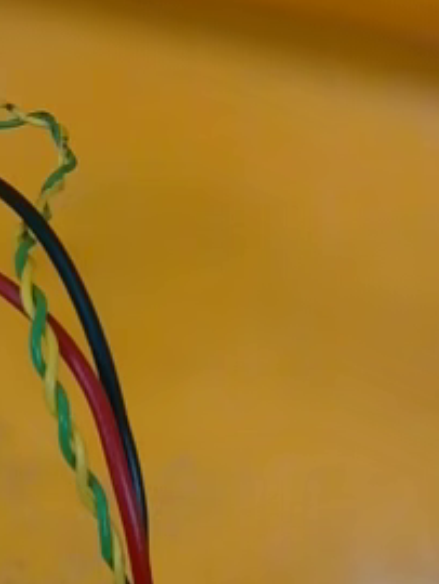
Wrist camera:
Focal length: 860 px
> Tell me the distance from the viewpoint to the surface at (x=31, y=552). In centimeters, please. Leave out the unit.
19.9
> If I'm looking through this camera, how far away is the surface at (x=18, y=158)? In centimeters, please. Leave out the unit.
17.4
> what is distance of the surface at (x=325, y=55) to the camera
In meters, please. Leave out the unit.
0.174
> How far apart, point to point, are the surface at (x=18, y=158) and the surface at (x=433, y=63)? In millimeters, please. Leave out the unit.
85
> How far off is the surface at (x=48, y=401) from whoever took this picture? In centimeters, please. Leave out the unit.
18.6
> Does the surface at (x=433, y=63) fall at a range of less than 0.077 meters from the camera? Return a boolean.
False
